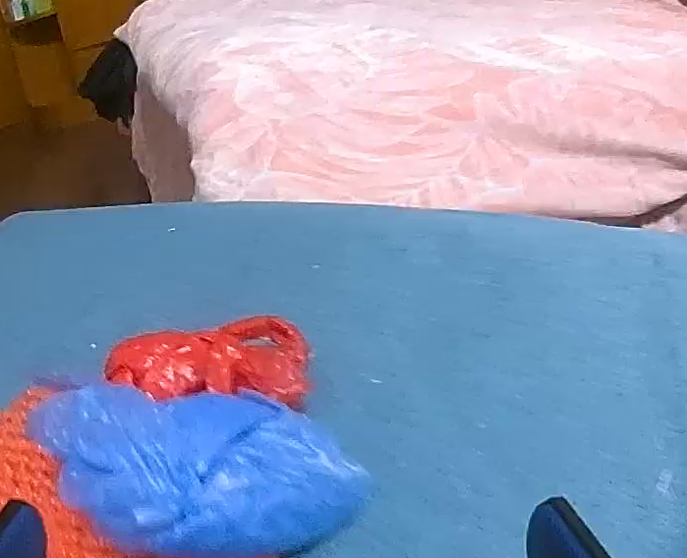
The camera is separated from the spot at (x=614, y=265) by 12.5 inches.
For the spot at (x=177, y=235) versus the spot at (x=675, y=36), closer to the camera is the spot at (x=177, y=235).
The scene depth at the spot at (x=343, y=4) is 44.9 inches.
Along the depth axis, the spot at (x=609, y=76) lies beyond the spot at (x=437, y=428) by 15.5 inches.
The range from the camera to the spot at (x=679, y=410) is 8.7 inches.
